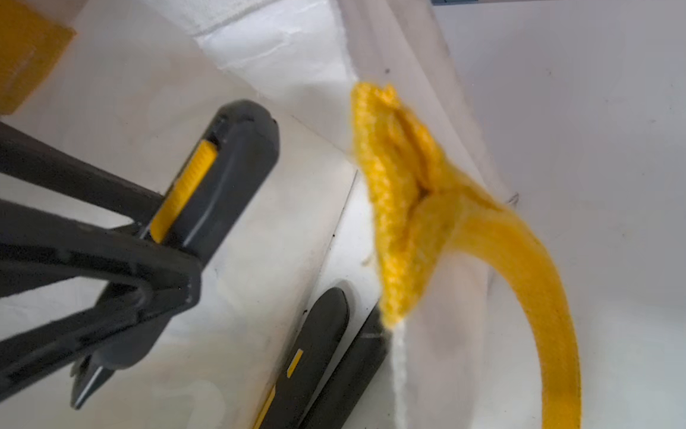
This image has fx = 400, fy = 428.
**Question:** Which is further off, pixel (x=315, y=263) or pixel (x=46, y=239)?
**Answer:** Pixel (x=315, y=263).

**Question:** Tell me how far into the scene pixel (x=649, y=125) sits, measured from the camera.
**Answer:** 0.271 m.

**Question:** How far away does pixel (x=304, y=368) sit from the point where this was shot?
**Answer:** 0.277 m.

**Question:** What distance is pixel (x=607, y=218) from the camera at?
**Answer:** 0.258 m.

